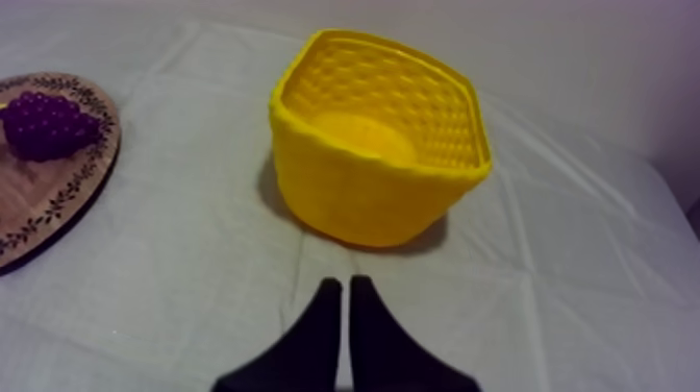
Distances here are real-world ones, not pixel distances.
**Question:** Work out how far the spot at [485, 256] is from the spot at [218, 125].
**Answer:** 12.0 in

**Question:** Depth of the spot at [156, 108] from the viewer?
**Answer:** 15.6 in

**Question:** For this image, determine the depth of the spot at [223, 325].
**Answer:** 10.3 in

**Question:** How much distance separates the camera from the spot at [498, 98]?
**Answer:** 25.3 in

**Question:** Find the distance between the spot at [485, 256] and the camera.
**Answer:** 15.0 in

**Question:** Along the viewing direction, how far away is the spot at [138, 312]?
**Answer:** 9.7 in

